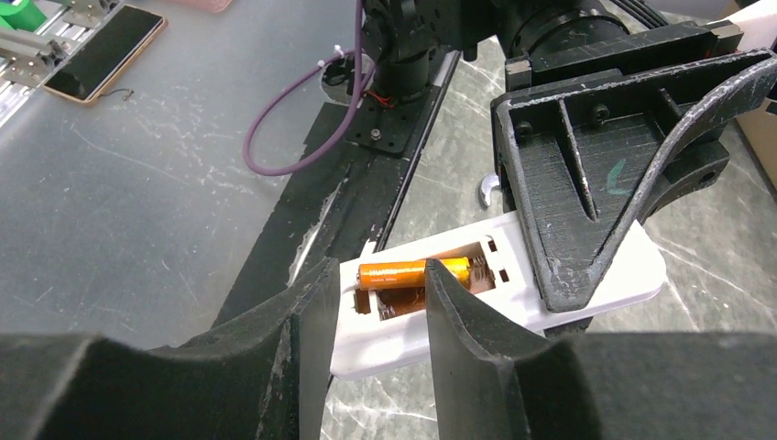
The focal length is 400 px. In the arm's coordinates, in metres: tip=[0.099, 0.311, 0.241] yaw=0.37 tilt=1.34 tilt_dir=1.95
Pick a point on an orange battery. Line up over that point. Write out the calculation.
Orange battery: pixel (381, 275)
Going straight down, the gripper lands at: (381, 273)
Error right in the image ≈ 0.000 m
Error up in the image ≈ -0.001 m
Image right, in the arm's axes = (cos(yaw), sin(yaw)) = (cos(0.37), sin(0.37)) = (0.932, 0.362)
Image up, in the arm's axes = (-sin(yaw), cos(yaw)) = (-0.362, 0.932)
Move = error right * image right + error up * image up = 0.000 * (0.932, 0.362) + (-0.001) * (-0.362, 0.932) = (0.000, -0.001) m
Goal = tip + move = (0.099, 0.311) + (0.000, -0.001) = (0.099, 0.310) m
Distance to move = sqrt(0.000^2 + (-0.001)^2) = 0.001 m
Already lined up (within 0.02 m)? 0.001 < 0.02, so yes
